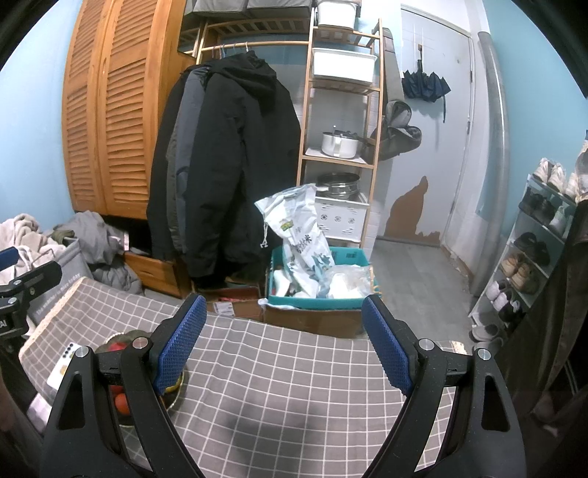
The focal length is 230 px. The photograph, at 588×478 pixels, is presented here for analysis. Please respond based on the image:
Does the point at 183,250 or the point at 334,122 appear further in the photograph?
the point at 334,122

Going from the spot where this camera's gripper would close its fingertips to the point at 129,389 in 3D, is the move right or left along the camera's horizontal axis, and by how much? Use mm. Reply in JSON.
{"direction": "left", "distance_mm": 49}

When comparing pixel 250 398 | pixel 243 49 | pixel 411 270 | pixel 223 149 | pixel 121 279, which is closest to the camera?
pixel 250 398

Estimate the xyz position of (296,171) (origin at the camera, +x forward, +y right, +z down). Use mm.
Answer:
(885, 49, -266)

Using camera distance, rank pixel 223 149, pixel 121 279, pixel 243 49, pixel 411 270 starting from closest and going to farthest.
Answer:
pixel 223 149
pixel 243 49
pixel 121 279
pixel 411 270

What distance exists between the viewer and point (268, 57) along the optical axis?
862 millimetres

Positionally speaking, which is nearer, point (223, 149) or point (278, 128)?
point (223, 149)

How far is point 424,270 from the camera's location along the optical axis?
1.386 meters

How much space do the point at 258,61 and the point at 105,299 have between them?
3.245ft

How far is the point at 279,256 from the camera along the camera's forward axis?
80.9cm

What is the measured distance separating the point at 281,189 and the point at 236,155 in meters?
0.204

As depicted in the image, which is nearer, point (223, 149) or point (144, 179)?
point (223, 149)

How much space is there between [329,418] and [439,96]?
5.755 ft

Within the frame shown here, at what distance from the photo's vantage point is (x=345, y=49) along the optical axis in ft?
2.586

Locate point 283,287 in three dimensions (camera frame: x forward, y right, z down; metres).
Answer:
(0.721, -0.005, 0.159)

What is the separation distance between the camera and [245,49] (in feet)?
2.245

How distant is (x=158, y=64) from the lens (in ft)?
1.719

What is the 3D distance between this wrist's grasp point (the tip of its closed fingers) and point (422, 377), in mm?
88

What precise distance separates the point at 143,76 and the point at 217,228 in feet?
2.140

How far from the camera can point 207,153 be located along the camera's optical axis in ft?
2.004

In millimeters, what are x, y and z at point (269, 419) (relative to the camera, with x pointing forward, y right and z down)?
(317, -27, 332)

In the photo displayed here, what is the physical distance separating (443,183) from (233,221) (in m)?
1.637

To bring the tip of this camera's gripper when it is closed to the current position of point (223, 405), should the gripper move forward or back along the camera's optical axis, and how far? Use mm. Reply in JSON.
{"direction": "forward", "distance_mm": 191}

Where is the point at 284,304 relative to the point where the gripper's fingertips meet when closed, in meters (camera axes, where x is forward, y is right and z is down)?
(0.518, -0.001, 0.159)

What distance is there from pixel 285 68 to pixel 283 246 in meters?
0.882

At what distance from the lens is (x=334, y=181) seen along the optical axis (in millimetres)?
944

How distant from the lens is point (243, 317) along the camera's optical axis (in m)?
0.856
